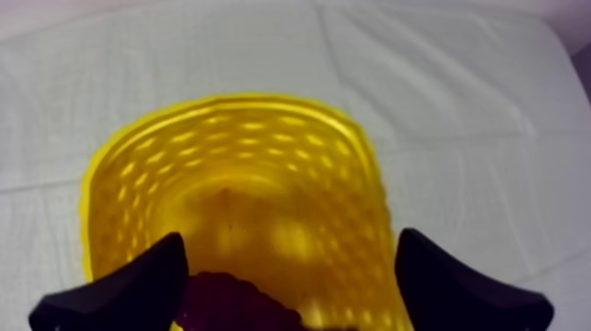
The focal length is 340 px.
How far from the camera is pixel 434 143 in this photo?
0.337 m

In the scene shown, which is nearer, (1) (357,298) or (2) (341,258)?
(1) (357,298)

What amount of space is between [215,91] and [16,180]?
0.755ft

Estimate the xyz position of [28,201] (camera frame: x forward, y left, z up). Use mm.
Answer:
(252, 269, -33)

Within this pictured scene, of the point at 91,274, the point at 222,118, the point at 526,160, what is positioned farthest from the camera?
the point at 526,160

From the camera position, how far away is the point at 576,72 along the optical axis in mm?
435

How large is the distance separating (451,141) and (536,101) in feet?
0.596

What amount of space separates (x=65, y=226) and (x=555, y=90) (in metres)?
0.638

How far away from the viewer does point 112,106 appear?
0.293m

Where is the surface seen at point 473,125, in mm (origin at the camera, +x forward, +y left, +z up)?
(354, -191, 47)

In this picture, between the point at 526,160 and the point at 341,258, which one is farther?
the point at 526,160

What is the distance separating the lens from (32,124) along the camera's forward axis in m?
0.272

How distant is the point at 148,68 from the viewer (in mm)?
310

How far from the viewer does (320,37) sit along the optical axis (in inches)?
13.89

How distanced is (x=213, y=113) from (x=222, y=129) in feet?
0.082

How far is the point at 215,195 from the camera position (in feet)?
0.937

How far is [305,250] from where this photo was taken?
0.284 m

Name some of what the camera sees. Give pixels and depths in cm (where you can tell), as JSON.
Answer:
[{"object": "grapes", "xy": [225, 298]}, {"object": "basket", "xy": [238, 158], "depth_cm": 27.7}]
